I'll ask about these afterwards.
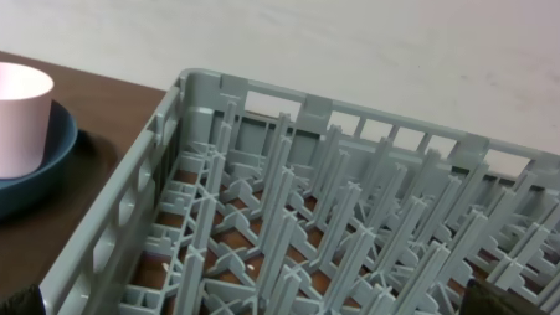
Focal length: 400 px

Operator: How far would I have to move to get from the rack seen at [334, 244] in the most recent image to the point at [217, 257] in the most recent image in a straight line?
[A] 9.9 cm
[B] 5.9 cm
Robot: A
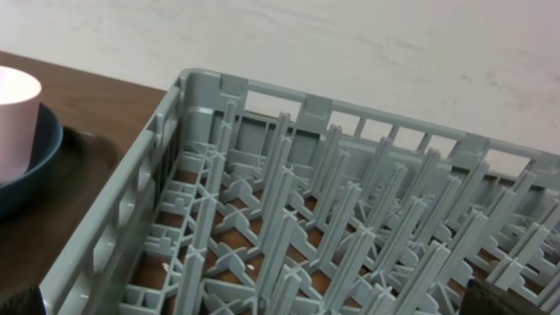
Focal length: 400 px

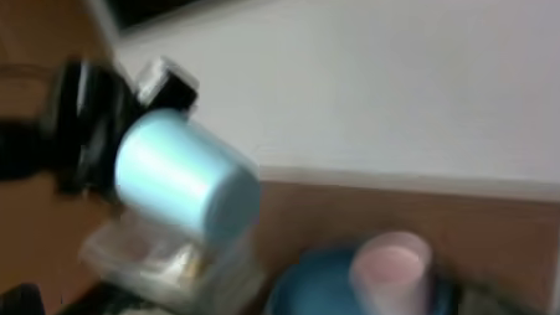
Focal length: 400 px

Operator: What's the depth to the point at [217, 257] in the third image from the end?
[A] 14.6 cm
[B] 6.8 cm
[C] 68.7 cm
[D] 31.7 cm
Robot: D
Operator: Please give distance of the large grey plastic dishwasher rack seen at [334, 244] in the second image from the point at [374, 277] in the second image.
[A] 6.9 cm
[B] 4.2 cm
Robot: B
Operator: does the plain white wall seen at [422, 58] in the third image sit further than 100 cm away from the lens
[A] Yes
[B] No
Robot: B
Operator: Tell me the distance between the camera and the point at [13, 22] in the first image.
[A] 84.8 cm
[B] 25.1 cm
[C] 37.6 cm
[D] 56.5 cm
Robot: D
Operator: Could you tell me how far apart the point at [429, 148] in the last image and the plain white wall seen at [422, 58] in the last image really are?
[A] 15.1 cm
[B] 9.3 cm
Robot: A
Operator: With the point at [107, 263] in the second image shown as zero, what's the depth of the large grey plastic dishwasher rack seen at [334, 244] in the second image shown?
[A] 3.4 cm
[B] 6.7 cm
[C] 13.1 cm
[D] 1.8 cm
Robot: C
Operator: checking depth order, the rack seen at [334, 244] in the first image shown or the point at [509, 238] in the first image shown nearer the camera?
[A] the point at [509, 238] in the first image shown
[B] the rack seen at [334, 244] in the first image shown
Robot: B
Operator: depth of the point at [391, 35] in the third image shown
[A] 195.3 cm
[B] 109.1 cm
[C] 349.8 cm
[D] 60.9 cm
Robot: D
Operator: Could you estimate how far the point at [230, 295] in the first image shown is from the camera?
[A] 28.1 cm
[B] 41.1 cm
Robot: A
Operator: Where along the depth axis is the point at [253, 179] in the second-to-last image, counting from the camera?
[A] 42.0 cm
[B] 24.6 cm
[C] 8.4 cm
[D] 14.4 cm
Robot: A
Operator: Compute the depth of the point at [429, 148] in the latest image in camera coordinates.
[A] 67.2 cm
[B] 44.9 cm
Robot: A
